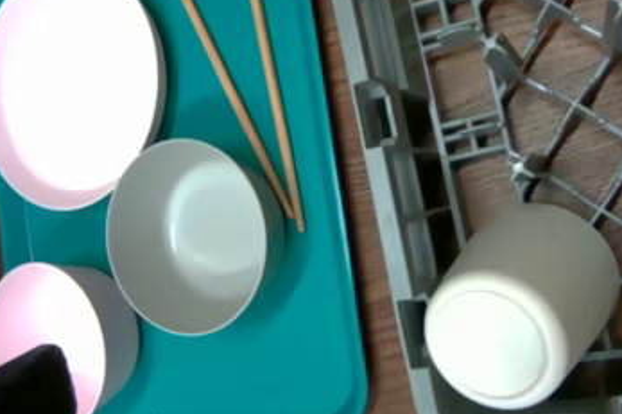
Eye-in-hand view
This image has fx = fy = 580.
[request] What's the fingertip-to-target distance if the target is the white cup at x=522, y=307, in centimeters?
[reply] 13.6 centimeters
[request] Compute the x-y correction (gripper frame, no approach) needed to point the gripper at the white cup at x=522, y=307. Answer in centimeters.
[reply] 6.4 centimeters right, then 6.4 centimeters down
